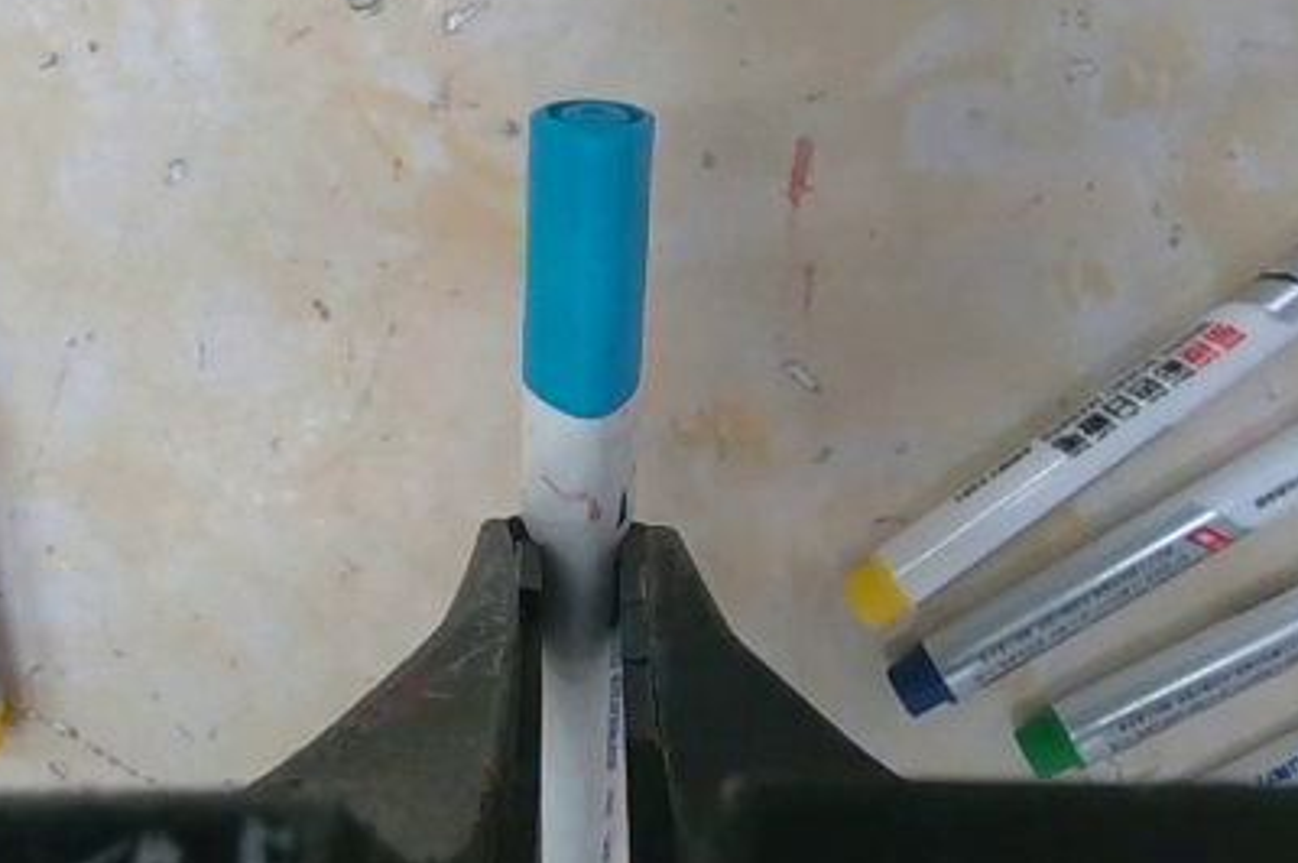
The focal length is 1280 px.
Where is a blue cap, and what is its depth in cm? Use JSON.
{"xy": [588, 144], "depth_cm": 11.9}
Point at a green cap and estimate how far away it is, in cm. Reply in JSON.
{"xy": [1043, 738], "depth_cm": 19.9}
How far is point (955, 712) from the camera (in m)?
0.206
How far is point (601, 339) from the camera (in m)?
0.127
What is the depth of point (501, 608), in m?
0.113
